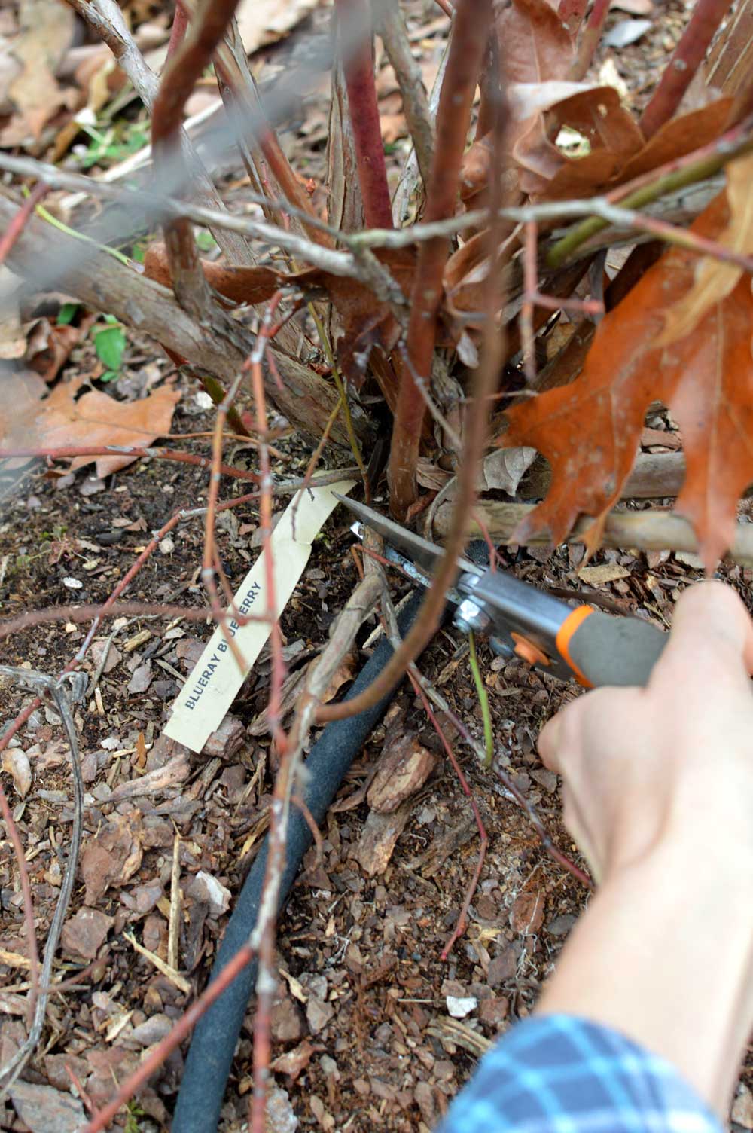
What is the distance between the camera and the plant tag at column 253, row 634 in inches? Answer in a sentence.
=> I'd say 17 inches.
Is the distance from the camera to the wood chip at column 175, row 905 greater than the distance to the spot at pixel column 596, row 794? Reply YES or NO.
=> YES.
How far away from the viewer does the pruning shears sit in inches? Answer in a sentence.
=> The depth is 14 inches.
depth of the metal blade at column 403, row 537
Measure in inches. Tell me briefly.
=> Depth: 16 inches.
Is the fallen leaf at column 339, row 289 nearer the camera than the spot at pixel column 318, row 401 is? Reply YES or NO.
=> YES.
Q: distance between the pruning shears at column 525, row 613 and the fallen leaf at column 339, row 289 in inches? Tell me briefly.
=> Close to 5 inches.
